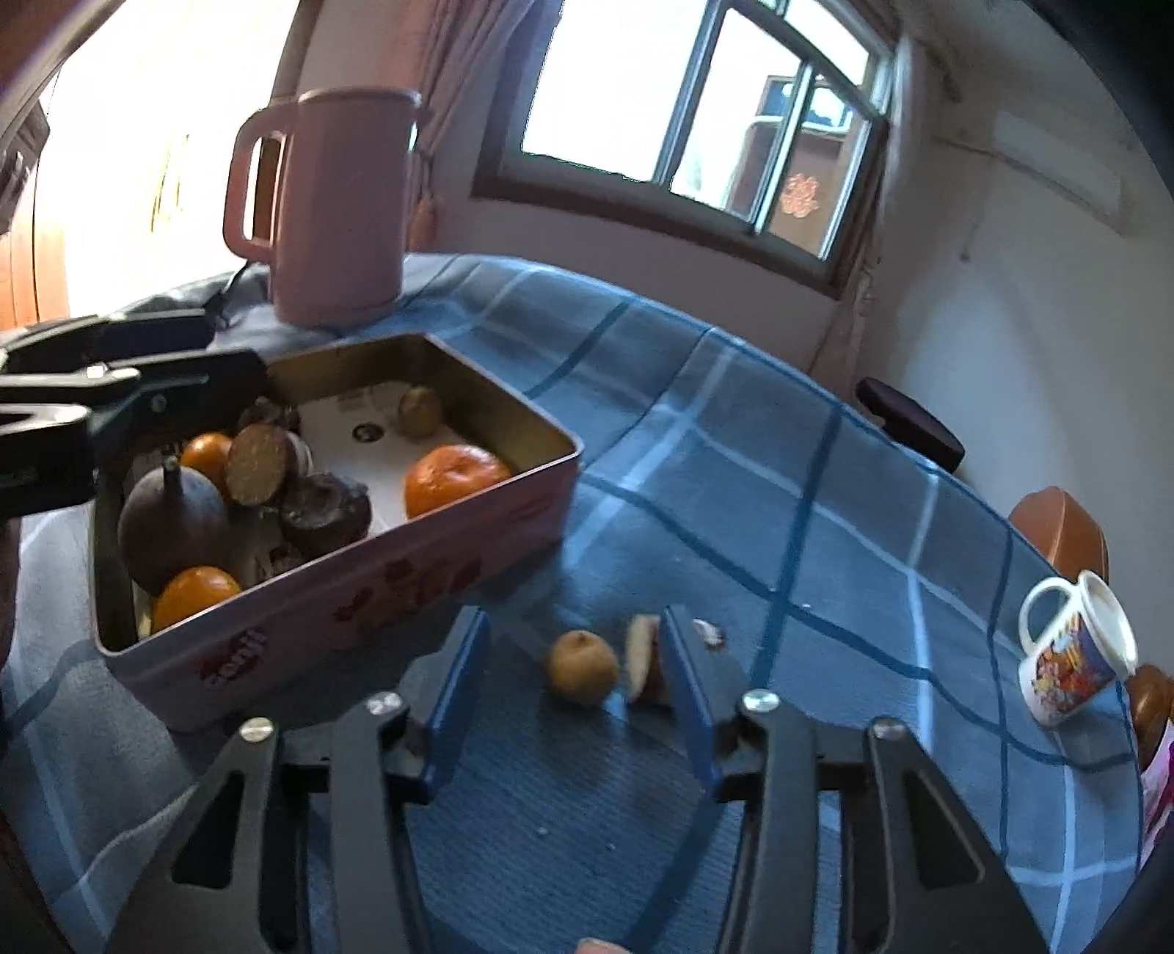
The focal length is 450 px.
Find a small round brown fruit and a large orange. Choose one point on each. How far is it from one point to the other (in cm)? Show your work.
Small round brown fruit: pixel (580, 664), depth ~ 13.9 cm
Large orange: pixel (205, 452), depth ~ 14.6 cm
Gap across the image ~ 17.8 cm
Depth gap = 14.6 - 13.9 = 0.7 cm
Total distance = sqrt(gap across the image**2 + depth gap**2) = sqrt(17.8**2 + 0.7**2) = 17.8 cm
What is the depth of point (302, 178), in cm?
25.5
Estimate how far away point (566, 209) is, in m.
1.054
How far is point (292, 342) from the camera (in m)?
0.301
